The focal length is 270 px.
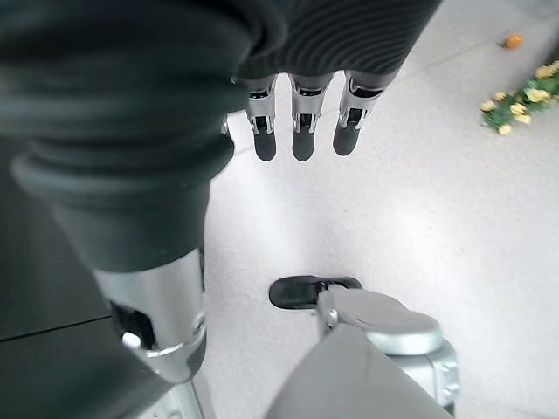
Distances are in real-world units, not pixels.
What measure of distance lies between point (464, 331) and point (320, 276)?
0.257m

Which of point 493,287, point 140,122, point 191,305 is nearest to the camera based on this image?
point 140,122

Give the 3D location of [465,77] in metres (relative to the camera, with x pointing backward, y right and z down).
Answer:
(-0.575, 0.416, -0.304)

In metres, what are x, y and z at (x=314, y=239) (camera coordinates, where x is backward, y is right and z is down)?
(-0.543, 0.094, 0.033)

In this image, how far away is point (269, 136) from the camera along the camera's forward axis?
0.591 ft

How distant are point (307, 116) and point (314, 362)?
6.01 inches

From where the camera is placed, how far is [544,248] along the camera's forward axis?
48.5 cm

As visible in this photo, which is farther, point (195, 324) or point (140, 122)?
point (195, 324)

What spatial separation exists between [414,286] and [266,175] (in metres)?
0.355

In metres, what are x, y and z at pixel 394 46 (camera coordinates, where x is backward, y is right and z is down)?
(-0.081, 0.037, -0.051)

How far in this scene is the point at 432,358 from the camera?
20.2cm

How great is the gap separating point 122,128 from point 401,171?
58.3 centimetres

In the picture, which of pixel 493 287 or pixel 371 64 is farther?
pixel 493 287

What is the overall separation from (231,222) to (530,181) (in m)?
0.574

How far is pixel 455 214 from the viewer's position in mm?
515

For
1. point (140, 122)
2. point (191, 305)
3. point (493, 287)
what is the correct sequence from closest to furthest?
point (140, 122) < point (191, 305) < point (493, 287)

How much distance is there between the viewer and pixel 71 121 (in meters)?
0.044

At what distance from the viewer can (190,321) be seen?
0.267ft

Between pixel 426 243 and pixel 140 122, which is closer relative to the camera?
pixel 140 122

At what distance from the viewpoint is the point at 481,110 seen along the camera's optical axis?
55.2 centimetres

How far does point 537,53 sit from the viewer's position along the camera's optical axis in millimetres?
566

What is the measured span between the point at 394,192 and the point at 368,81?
47.3cm

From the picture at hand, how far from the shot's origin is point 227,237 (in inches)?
22.43
